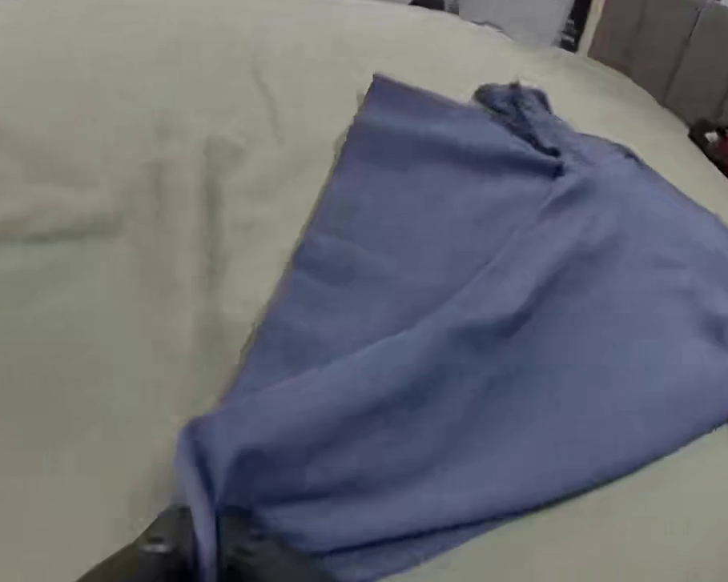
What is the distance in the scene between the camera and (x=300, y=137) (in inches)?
11.93

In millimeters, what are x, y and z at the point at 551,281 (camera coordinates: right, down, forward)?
(116, -7, 272)

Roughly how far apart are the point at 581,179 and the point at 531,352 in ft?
0.720

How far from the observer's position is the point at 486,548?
158 millimetres

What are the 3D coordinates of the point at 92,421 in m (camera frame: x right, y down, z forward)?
(-0.089, 0.045, 0.129)

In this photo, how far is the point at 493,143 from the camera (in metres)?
0.353

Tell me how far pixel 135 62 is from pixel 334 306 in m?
0.332

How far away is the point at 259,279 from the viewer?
0.197 meters

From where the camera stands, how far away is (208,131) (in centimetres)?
28.2

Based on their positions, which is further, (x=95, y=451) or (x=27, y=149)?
(x=27, y=149)

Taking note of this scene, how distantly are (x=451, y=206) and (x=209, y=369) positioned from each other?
195 millimetres

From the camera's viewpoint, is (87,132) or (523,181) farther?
(523,181)

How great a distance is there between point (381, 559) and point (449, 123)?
1.045 ft

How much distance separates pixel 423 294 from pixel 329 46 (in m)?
0.406

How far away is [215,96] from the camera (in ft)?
1.074

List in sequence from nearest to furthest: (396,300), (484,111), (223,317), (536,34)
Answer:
(223,317), (396,300), (484,111), (536,34)

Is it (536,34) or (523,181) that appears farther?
(536,34)

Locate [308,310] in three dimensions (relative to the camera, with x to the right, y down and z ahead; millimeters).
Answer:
(-24, 8, 198)

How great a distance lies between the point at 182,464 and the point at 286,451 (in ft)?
0.118

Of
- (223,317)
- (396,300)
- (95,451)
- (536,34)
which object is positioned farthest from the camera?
(536,34)

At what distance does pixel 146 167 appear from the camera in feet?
0.772

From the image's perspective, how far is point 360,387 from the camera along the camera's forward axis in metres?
0.173

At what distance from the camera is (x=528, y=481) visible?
180mm
